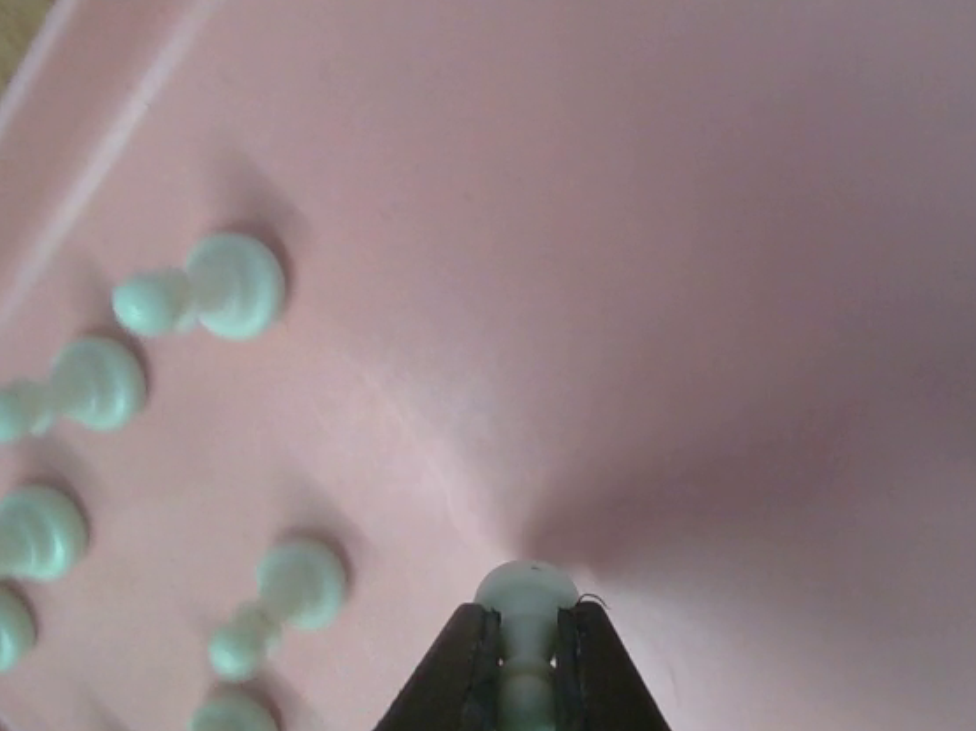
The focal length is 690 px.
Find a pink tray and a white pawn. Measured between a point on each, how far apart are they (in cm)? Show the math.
Pink tray: pixel (690, 292), depth ≈ 9.2 cm
White pawn: pixel (229, 289), depth ≈ 9.8 cm
Gap across the image ≈ 6.4 cm
Depth gap = 9.8 - 9.2 = 0.6 cm
Straight-line distance = sqrt(gap across the image^2 + depth gap^2) = sqrt(6.4^2 + 0.6^2) = 6.4 cm
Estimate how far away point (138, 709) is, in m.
0.139
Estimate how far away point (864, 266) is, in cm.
8.6
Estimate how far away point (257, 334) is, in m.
0.108
